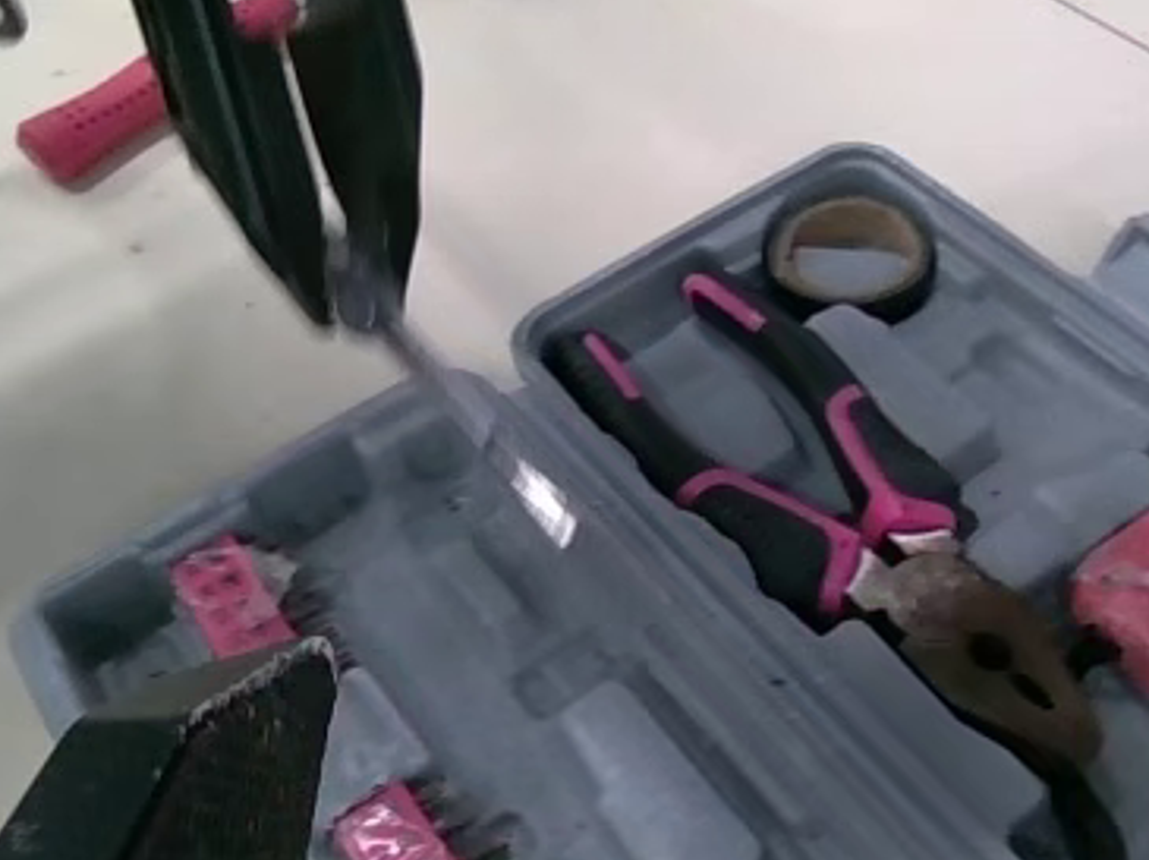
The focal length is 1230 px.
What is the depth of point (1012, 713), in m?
0.236
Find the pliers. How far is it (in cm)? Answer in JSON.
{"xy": [889, 571], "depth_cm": 25.9}
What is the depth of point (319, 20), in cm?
20.7
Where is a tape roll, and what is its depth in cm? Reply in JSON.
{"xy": [842, 250], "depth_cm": 32.8}
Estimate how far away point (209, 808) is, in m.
0.075
